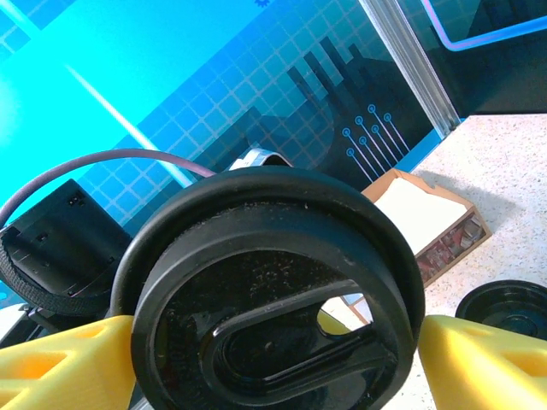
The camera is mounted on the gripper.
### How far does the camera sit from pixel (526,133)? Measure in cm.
53.4 cm or so.

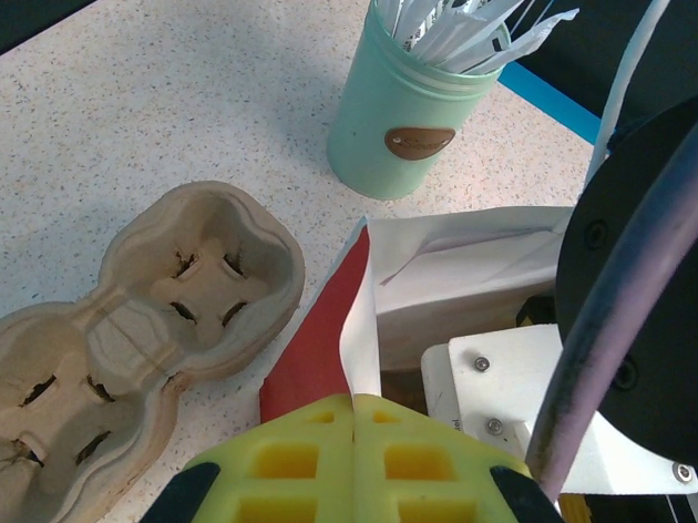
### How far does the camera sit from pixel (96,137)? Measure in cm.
36.9 cm or so.

